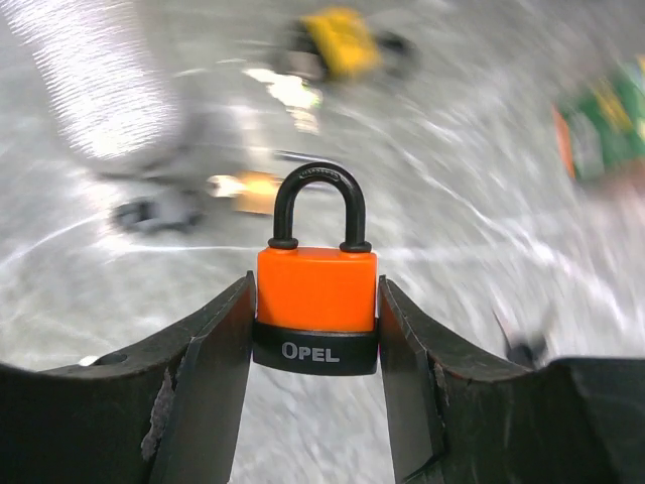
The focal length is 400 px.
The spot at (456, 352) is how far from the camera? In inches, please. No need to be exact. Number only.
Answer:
3
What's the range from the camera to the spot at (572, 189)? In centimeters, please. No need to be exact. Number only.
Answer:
35
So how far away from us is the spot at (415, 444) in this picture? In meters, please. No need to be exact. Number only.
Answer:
0.08
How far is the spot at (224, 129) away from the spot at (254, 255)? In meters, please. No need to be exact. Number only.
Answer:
0.10
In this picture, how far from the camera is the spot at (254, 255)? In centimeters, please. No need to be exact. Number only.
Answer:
29
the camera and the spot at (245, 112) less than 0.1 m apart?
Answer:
Nope
